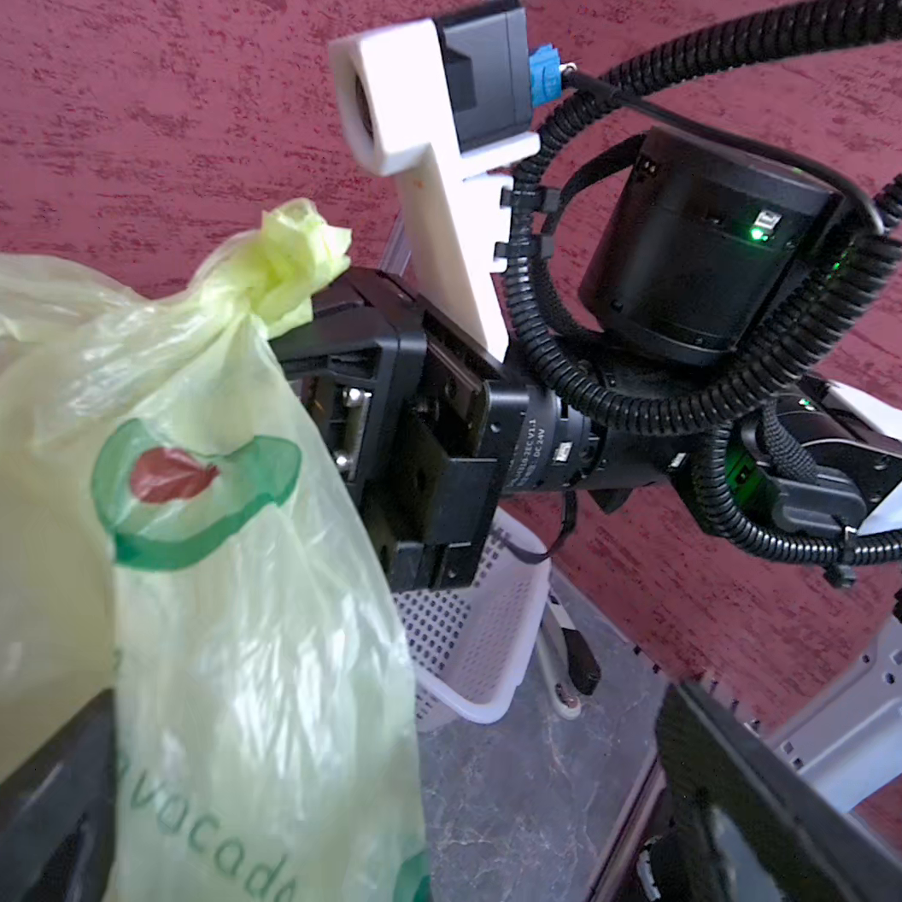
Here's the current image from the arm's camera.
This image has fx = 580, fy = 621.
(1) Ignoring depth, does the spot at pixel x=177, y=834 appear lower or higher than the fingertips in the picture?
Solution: lower
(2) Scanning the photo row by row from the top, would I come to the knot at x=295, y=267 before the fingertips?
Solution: yes
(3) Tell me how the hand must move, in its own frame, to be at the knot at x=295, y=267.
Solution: left 2.2cm, up 5.3cm, forward 6.1cm
